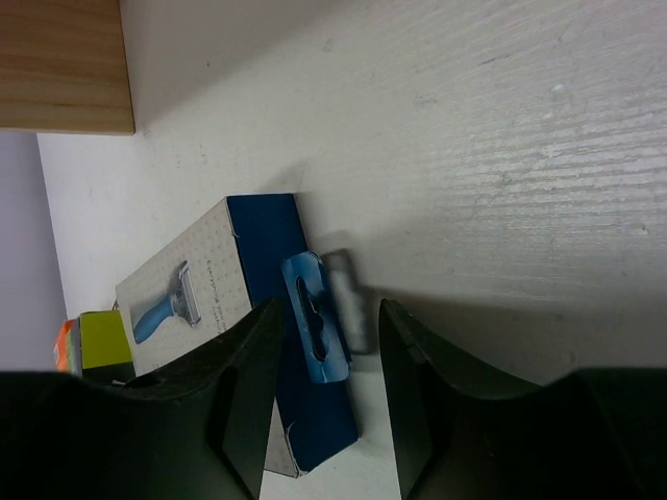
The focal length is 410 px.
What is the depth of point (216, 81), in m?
0.225
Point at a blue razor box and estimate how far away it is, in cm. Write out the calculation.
Pixel: (316, 411)
Opposite edges: (270, 195), (318, 464)
Size in pixels = sqrt((318 - 270)^2 + (464 - 195)^2) = 273 px
True size ≈ 11.1 cm
Distance = focal length * true size / size in pixels = 410 * 11.1 / 273 = 16.7 cm
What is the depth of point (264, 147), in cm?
20.0
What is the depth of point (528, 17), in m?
0.106
